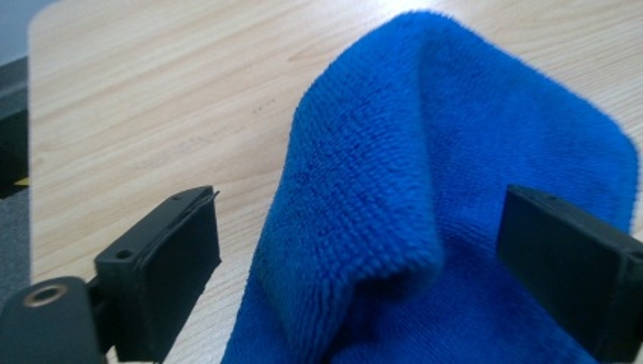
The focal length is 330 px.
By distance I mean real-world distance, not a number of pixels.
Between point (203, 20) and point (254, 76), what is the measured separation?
0.07 metres

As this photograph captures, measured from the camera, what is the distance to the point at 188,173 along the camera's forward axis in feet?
0.55

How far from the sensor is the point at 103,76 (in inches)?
8.45

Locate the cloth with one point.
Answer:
(457, 228)

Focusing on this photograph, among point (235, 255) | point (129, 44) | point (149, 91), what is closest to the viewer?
point (235, 255)

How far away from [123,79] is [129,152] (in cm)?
6.3

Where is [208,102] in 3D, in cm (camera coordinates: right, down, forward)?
(-6.6, -4.6, 18.9)

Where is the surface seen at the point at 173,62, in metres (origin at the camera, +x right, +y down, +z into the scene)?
(-0.096, -0.077, 0.211)

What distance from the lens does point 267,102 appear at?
18.3 cm

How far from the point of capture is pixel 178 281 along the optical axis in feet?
0.24

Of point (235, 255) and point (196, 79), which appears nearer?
point (235, 255)

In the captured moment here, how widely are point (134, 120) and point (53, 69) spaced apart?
9.4 cm

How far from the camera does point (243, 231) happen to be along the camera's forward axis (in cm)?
14.7

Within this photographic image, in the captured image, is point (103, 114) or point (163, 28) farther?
point (163, 28)

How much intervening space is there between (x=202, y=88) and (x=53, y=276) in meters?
0.12

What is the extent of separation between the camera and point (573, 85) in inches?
6.30

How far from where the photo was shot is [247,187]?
0.519ft

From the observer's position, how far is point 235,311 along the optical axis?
131 mm
